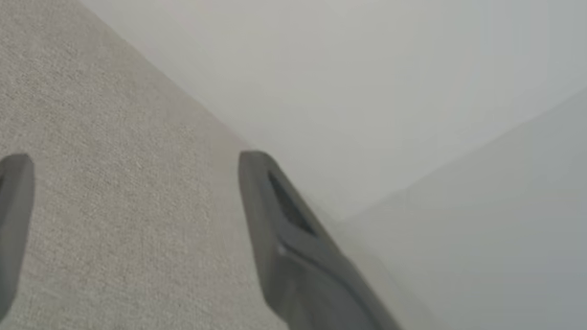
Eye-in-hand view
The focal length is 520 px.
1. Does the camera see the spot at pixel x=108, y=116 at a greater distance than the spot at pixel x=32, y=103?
yep
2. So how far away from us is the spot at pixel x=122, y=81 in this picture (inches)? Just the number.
13.7
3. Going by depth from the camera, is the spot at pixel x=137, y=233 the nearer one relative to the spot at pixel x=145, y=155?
yep
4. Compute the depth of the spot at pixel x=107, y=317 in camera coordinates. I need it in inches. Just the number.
8.9
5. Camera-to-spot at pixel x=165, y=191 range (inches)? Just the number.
12.2
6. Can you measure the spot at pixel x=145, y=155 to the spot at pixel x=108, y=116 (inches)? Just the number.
1.3
